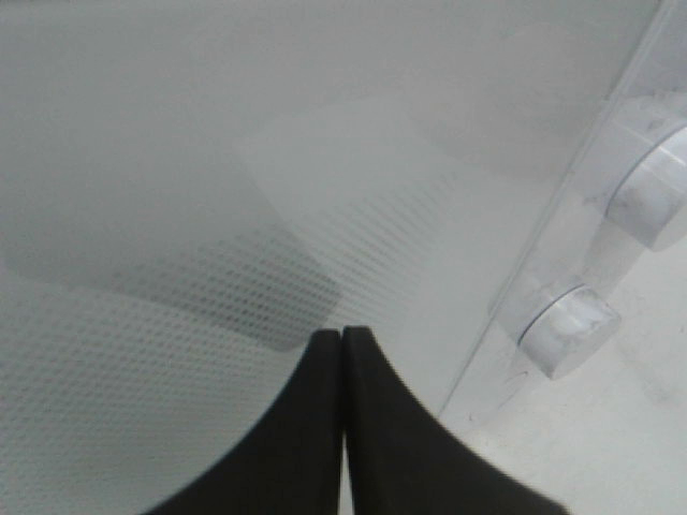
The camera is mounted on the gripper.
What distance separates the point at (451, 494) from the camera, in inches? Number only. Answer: 2.4
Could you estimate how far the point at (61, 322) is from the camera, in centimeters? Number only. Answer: 9.7
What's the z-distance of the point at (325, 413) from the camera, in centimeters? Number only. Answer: 8.3
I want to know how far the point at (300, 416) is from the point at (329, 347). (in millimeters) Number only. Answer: 24
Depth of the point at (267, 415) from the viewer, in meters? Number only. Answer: 0.083
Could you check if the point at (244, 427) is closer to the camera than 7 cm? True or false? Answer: false
